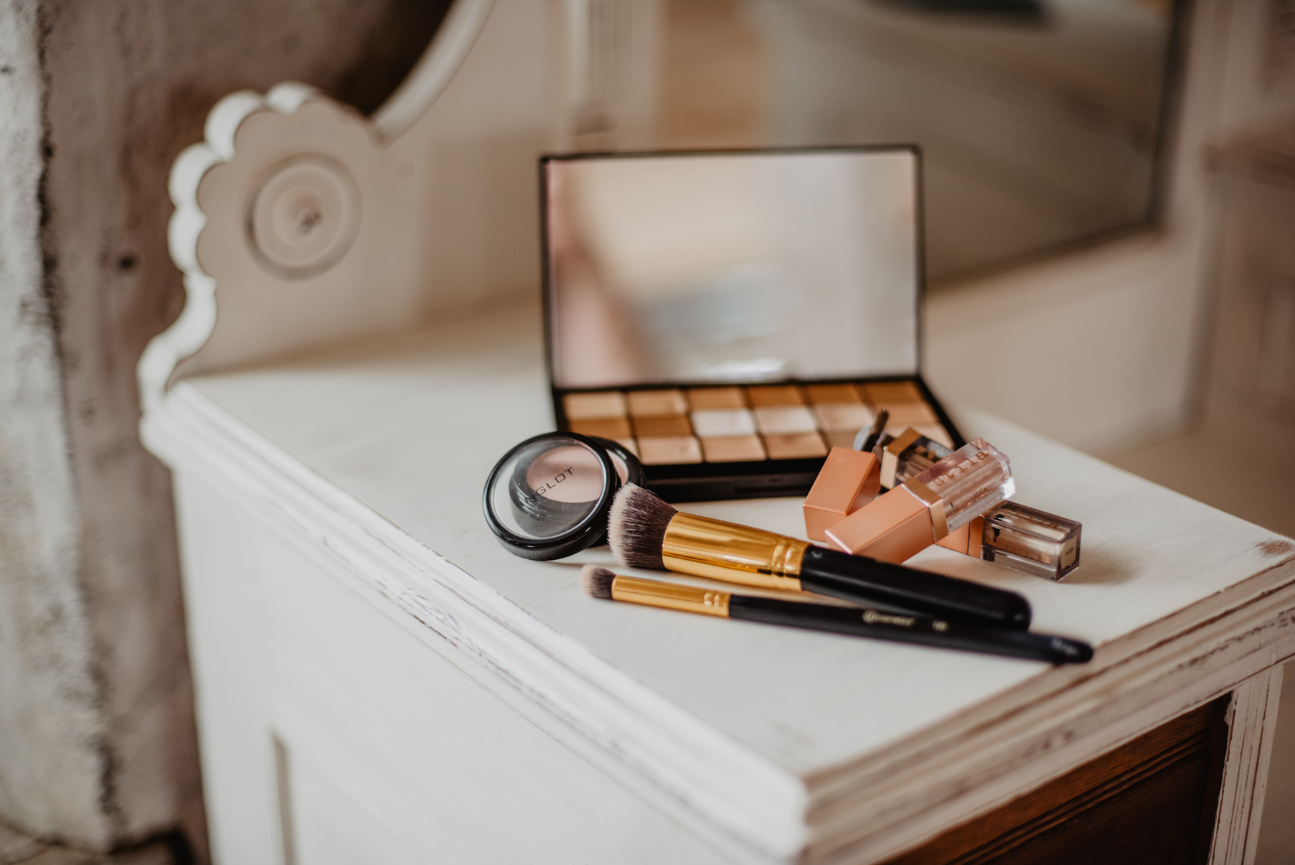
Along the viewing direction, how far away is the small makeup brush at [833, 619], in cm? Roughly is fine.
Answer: 50 cm
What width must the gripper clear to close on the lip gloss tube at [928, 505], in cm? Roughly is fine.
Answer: 2 cm
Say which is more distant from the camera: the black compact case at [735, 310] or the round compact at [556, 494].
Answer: the black compact case
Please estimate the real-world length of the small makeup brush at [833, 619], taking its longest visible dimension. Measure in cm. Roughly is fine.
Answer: 16 cm
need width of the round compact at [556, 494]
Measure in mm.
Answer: 55 mm
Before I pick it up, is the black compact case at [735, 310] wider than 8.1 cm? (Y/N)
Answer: Y
